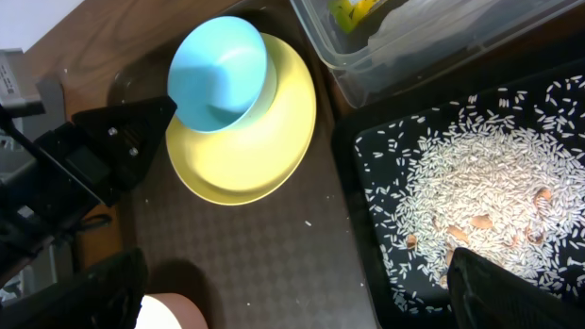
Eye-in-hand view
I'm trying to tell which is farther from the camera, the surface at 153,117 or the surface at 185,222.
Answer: surface at 185,222
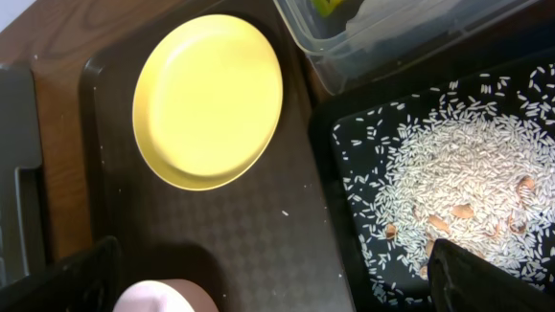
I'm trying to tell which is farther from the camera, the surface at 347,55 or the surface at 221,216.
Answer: surface at 221,216
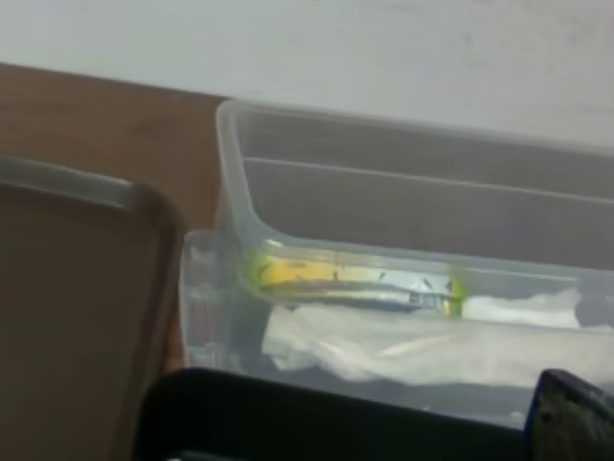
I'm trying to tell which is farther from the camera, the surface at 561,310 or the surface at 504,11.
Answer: surface at 504,11
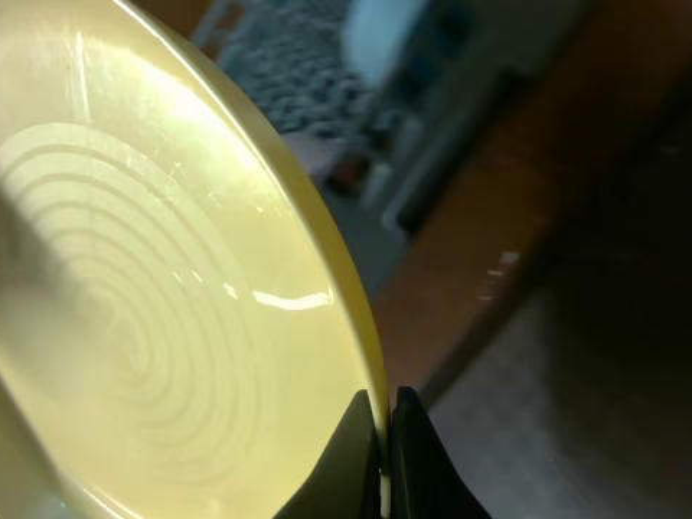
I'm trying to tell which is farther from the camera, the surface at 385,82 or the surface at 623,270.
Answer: surface at 385,82
